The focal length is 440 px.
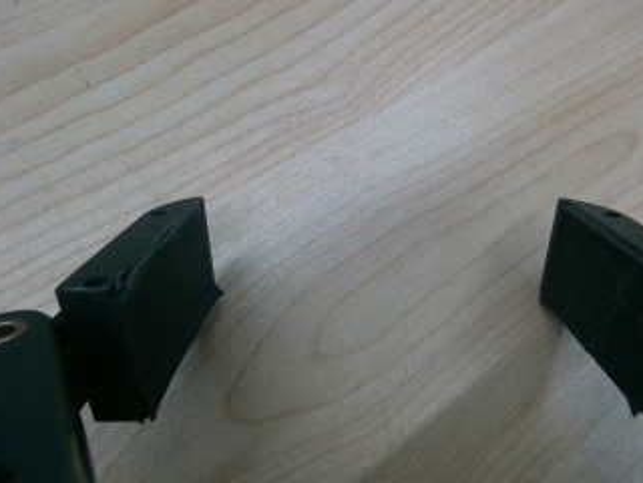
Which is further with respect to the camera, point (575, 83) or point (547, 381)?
point (575, 83)

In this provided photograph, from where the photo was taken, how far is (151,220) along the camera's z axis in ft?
0.265

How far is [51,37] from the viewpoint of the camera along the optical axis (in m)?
0.141

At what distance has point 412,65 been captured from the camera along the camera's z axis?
0.131 m

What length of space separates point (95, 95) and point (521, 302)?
0.426ft

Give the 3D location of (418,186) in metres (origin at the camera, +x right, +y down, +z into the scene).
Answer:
(0.026, -0.015, 0.114)

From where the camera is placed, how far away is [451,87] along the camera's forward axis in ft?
0.416

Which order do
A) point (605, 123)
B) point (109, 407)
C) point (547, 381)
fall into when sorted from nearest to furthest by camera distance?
point (109, 407) → point (547, 381) → point (605, 123)

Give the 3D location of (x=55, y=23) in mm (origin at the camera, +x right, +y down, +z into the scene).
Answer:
(-84, -69, 143)

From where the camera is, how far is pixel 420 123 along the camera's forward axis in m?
0.122

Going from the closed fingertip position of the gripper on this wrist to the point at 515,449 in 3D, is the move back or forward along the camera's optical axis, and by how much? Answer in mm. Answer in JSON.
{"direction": "back", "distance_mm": 20}

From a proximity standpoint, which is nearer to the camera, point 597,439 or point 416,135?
point 597,439

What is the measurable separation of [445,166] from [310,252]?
0.143 ft

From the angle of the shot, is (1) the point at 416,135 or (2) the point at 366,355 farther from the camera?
(1) the point at 416,135

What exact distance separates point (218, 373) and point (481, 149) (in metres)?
0.088

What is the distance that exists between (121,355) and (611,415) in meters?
0.096

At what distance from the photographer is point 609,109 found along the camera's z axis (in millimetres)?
122

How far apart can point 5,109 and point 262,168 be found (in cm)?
7.7

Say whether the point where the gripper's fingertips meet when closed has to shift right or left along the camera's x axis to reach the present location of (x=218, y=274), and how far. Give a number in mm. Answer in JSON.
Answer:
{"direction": "left", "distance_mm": 37}

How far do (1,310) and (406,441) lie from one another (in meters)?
0.097

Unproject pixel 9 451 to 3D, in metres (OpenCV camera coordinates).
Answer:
(-0.032, 0.022, 0.047)

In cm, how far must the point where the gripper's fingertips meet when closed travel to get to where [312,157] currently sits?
2.6

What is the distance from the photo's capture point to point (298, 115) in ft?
0.409

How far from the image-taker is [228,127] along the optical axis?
0.124 meters

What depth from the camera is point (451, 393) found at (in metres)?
0.093

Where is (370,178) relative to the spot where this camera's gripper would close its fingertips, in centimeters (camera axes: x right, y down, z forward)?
(0.1, -1.2, 0.8)

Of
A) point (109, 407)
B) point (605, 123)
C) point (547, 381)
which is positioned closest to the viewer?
point (109, 407)
